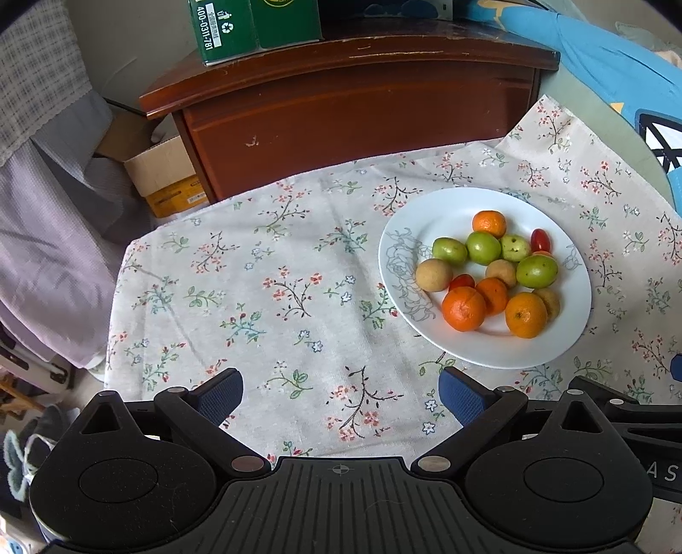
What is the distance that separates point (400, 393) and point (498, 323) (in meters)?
0.096

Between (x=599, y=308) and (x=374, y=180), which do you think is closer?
(x=599, y=308)

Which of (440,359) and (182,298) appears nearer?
(440,359)

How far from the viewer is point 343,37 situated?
9.11 inches

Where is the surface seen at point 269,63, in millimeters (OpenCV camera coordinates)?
(-66, -209, 227)

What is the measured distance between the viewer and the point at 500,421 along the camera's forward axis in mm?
75

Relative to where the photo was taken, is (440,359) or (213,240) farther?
(213,240)

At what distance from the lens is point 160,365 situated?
0.244 meters

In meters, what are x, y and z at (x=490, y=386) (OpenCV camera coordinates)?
(0.108, 0.066, 0.206)

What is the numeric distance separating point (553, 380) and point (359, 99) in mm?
324

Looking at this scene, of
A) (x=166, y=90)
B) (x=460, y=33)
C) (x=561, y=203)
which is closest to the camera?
(x=166, y=90)

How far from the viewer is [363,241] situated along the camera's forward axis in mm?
300

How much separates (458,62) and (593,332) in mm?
310

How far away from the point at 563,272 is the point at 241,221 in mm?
336

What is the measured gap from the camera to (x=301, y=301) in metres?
0.269

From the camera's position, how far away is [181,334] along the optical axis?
0.261 metres

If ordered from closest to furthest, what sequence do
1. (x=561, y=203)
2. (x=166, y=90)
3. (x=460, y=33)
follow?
(x=166, y=90) < (x=460, y=33) < (x=561, y=203)

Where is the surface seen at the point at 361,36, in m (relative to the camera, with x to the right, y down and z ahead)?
(0.019, -0.250, 0.232)

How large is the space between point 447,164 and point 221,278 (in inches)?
11.71

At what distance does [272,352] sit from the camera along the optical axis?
245 mm

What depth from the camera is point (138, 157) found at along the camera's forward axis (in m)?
0.377

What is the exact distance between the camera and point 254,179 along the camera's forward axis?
344 mm

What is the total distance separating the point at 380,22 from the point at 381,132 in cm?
18.7
